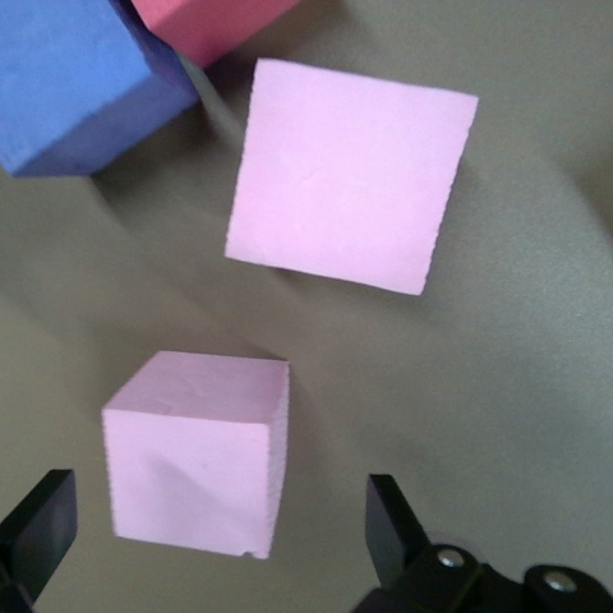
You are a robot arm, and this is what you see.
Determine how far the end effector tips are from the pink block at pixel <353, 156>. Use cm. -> 11.7
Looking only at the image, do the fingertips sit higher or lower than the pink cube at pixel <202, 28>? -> lower
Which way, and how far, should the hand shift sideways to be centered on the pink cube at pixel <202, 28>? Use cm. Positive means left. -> 0.7
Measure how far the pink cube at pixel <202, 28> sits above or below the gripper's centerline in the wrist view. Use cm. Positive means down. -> -15.6
